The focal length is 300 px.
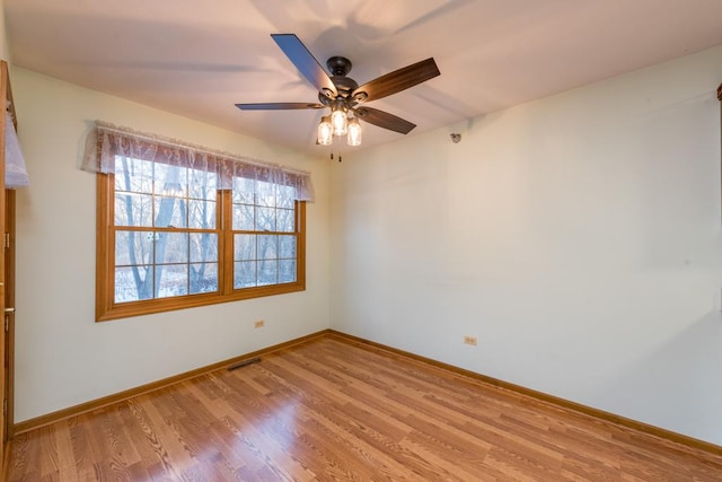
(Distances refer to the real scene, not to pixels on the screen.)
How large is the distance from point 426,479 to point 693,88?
10.0 ft

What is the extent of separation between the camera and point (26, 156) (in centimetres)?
216

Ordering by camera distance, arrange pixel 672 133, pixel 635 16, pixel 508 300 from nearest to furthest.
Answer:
pixel 635 16 → pixel 672 133 → pixel 508 300

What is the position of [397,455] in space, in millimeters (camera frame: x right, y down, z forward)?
(238, 1390, 1932)

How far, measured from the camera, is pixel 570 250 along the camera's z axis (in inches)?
96.7

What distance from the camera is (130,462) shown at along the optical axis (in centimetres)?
185

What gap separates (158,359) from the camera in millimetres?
2766

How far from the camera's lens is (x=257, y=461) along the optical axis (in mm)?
1880

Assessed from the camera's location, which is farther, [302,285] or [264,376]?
[302,285]

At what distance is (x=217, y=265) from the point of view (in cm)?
324

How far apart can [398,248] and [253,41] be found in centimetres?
248

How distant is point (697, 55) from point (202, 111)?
3838 millimetres

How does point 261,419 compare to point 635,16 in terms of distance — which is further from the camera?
point 261,419

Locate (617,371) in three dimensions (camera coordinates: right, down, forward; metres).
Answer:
(1.94, 0.99, 2.25)

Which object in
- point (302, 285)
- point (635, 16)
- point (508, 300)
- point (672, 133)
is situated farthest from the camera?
point (302, 285)

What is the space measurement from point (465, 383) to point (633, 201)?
208cm

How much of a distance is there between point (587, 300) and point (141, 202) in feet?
12.8

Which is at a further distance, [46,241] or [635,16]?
[46,241]

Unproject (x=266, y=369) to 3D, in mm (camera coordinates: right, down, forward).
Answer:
(-999, 1364, 3158)

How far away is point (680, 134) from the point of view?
204cm

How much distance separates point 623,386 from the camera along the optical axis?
2227 millimetres

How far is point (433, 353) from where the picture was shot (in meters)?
3.28

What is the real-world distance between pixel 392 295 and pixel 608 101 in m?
2.69
